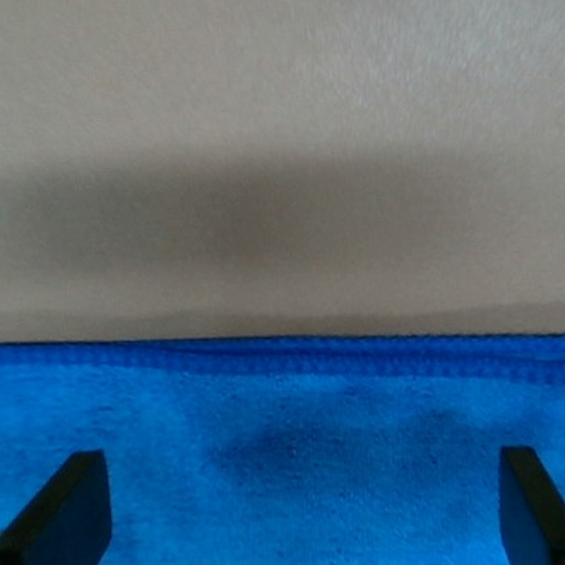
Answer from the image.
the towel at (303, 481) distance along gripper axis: 12 mm
